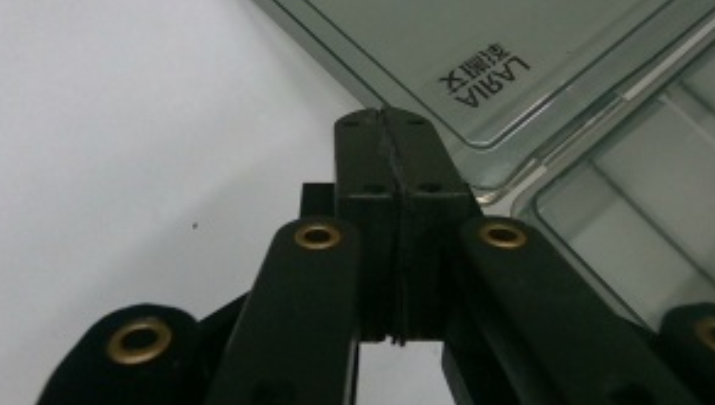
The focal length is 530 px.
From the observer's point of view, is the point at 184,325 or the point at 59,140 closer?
the point at 184,325

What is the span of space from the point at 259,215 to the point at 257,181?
0.037 feet

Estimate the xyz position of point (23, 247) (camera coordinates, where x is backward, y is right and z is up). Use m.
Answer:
(-0.158, -0.102, -0.014)

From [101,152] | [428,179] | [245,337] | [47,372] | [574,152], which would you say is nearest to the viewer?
[245,337]

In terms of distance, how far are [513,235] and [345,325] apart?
33 millimetres

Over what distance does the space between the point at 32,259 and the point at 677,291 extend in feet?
0.638

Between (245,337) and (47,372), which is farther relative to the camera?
(47,372)

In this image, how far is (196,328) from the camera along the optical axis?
0.210ft

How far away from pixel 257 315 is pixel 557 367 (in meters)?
0.033

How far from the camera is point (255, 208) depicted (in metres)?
0.166

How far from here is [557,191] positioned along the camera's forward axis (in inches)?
6.78

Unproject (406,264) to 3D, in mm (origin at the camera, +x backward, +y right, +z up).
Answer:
(-87, 8, -10)

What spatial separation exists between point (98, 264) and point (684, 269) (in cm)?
17.8

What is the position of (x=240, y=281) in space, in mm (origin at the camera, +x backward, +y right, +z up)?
(-158, -35, -24)

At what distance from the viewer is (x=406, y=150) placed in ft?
0.324

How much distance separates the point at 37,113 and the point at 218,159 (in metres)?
0.064

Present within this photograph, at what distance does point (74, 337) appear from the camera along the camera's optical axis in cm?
15.1

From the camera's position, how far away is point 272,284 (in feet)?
0.222

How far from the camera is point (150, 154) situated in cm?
17.0

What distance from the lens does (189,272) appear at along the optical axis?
0.159 meters

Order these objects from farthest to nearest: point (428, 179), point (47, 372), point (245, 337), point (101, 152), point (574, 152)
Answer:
point (101, 152)
point (47, 372)
point (574, 152)
point (428, 179)
point (245, 337)

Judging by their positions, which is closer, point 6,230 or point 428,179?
point 428,179

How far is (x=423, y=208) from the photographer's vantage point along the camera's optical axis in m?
0.084
